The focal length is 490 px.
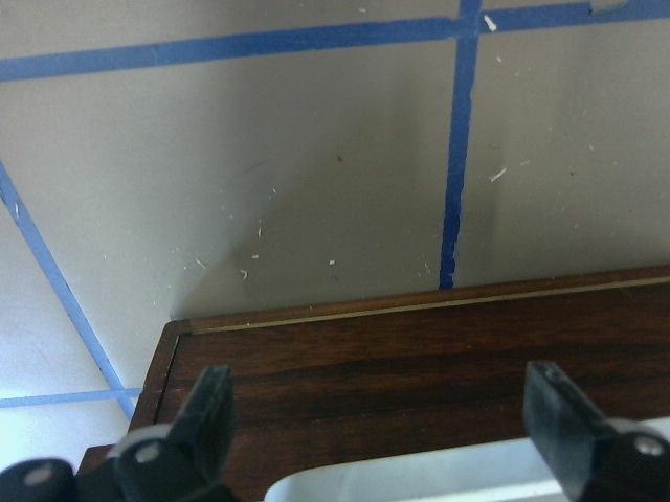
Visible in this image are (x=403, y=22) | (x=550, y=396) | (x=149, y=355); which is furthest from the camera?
(x=149, y=355)

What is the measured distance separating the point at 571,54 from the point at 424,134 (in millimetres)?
76

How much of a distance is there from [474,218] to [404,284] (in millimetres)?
61

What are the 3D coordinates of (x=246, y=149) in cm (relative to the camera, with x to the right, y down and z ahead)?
(-4.9, -5.1, 24.9)

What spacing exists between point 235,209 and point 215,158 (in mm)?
32

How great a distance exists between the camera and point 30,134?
23.8cm

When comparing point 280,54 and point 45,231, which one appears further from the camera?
point 45,231

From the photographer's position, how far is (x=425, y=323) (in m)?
0.291

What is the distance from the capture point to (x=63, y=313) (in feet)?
1.016

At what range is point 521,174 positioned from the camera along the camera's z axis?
10.43 inches

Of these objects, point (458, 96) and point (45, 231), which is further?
point (45, 231)

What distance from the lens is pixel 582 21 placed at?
0.219 meters

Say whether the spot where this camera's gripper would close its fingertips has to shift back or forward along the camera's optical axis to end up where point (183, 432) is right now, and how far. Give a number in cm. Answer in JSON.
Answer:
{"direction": "back", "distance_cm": 5.1}

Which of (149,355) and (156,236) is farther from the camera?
(149,355)

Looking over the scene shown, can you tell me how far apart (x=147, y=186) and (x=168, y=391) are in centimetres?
11.3

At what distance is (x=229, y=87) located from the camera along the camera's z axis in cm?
22.9

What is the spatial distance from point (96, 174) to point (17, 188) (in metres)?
0.044

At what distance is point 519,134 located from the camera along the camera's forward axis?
0.823 feet

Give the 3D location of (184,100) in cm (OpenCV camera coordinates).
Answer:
(-7.5, -7.1, 23.2)

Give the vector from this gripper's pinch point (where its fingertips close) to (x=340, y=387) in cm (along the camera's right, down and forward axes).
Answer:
(-1.3, 3.5, 10.2)

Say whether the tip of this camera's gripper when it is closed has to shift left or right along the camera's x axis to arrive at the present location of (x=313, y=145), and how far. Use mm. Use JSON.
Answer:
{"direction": "left", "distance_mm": 27}

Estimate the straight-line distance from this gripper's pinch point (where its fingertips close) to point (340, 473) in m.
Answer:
0.066

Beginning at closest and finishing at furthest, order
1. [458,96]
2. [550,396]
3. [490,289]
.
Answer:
[550,396], [458,96], [490,289]

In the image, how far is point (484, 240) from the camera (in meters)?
0.291

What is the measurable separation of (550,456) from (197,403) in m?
0.090

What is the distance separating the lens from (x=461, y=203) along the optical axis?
0.274 meters

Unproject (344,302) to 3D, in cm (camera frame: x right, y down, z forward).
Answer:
(0.1, 3.4, 31.1)
